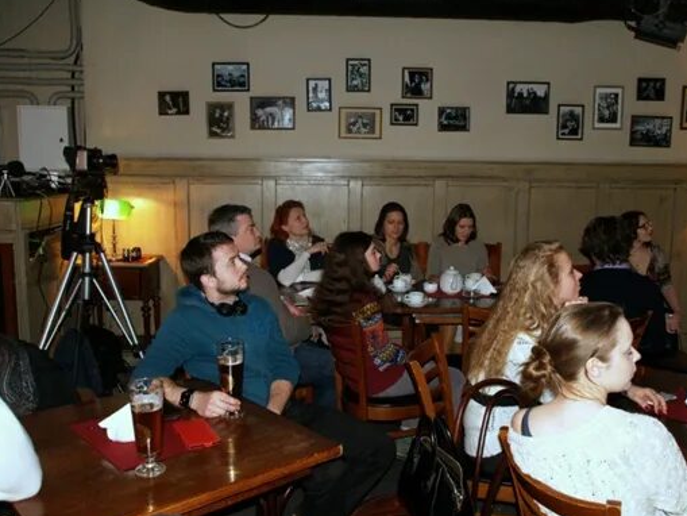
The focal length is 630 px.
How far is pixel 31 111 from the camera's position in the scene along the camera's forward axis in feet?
18.8

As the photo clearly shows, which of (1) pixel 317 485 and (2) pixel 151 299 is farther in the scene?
(2) pixel 151 299

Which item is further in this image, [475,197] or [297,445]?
[475,197]

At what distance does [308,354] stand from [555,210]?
315 cm

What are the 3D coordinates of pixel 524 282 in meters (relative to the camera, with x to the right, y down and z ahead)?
(0.65, 0.09, 2.24)

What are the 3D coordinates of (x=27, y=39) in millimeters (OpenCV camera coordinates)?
(-2800, -1934, 5636)

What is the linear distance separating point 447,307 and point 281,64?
9.56ft

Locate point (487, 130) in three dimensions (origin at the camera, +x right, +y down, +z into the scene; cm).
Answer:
(125, -111, 542)

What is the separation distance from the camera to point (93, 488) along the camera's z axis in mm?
1422

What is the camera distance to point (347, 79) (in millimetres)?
5320

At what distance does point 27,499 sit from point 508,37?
5.07 m

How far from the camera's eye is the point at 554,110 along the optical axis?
5.40 m

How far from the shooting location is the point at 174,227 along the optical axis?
17.9ft

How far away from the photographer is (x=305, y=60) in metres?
5.31

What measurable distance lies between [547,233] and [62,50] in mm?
4595

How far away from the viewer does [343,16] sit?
17.2 ft

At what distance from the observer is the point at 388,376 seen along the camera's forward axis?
2.82 m

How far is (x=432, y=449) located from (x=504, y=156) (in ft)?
13.6

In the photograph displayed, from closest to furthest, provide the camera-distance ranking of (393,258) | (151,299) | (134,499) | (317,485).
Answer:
(134,499)
(317,485)
(393,258)
(151,299)

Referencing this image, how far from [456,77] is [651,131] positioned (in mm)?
1775

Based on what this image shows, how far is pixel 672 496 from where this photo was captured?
4.57 ft

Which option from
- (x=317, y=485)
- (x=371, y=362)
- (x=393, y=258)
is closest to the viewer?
(x=317, y=485)

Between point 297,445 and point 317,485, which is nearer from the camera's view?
point 297,445
